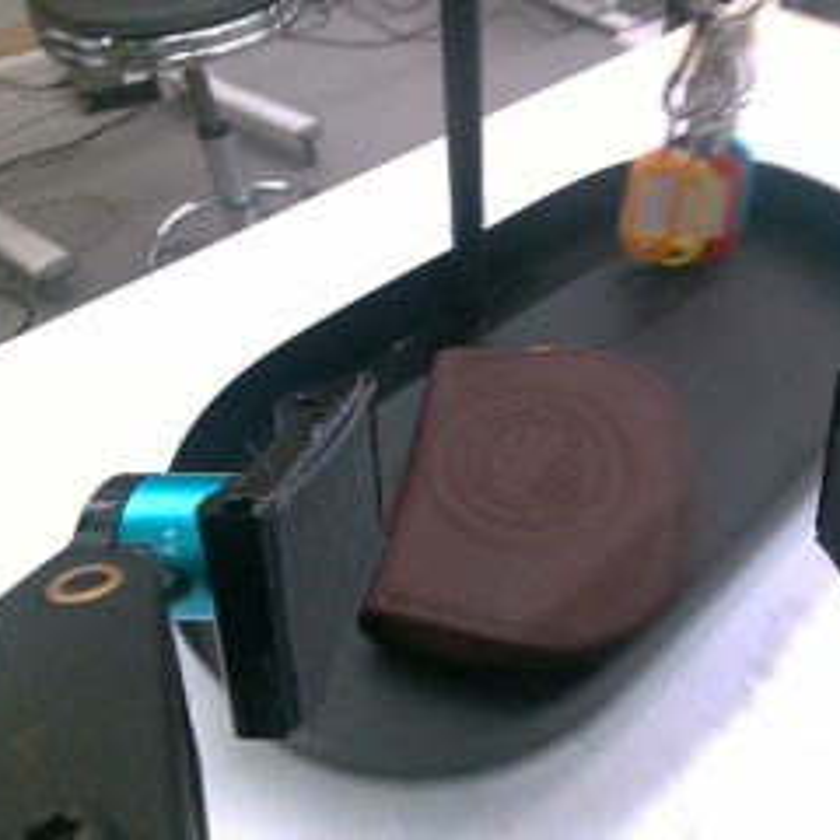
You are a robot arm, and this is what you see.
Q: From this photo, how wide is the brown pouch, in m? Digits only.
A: 0.084
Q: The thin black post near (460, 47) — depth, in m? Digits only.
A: 0.222
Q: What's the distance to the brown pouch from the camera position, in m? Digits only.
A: 0.207
